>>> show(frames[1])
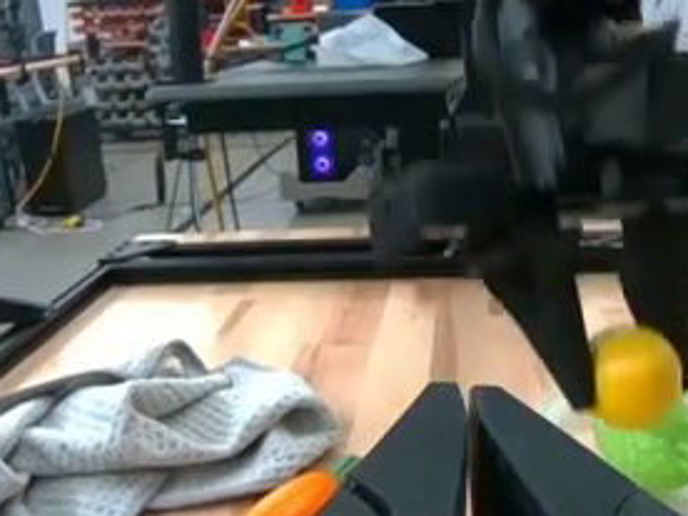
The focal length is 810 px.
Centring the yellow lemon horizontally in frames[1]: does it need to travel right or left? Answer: Left.
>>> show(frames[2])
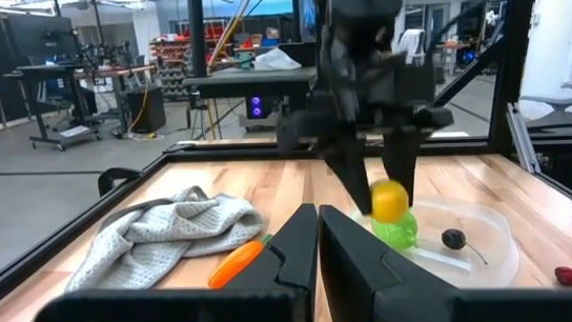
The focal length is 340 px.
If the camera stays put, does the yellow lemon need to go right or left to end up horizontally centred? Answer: Left.
